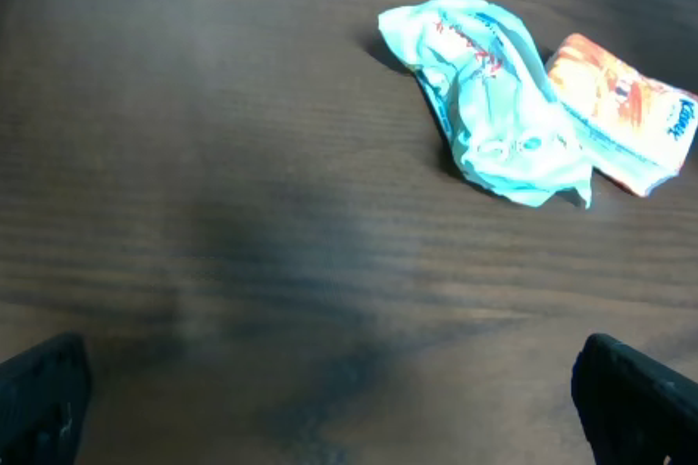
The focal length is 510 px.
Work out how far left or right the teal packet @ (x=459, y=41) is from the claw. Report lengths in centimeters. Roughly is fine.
6 cm to the right.
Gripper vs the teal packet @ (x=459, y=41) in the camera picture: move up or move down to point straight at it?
Up.
